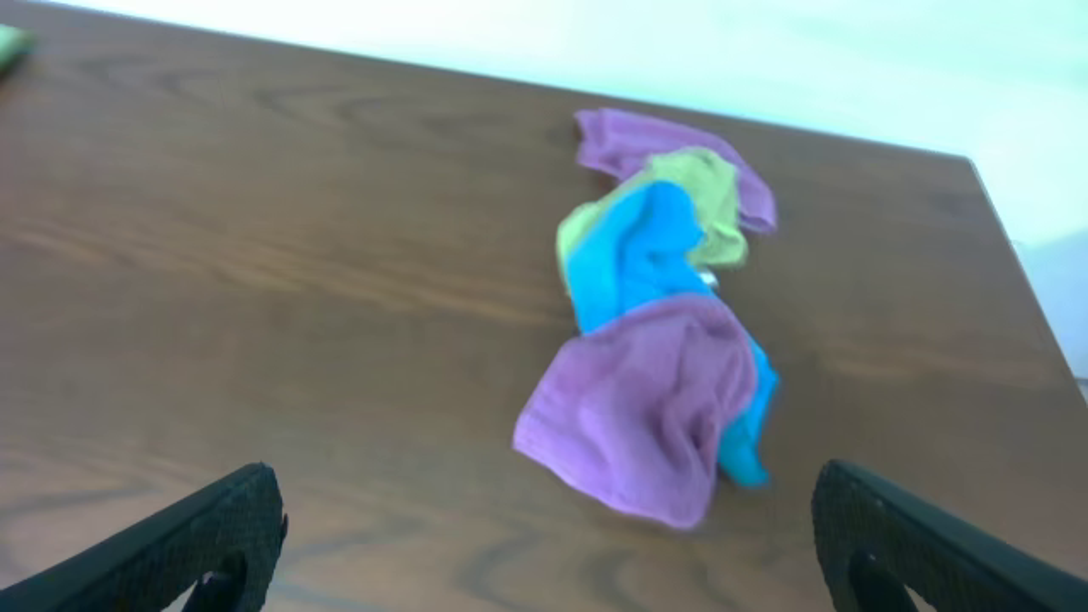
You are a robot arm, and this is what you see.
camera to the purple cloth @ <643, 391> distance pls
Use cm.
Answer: ~42.4 cm
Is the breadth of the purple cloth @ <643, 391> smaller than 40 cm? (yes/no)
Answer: yes
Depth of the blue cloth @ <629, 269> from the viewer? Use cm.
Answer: ~49.2 cm
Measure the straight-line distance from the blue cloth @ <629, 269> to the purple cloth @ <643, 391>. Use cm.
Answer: ~11.9 cm
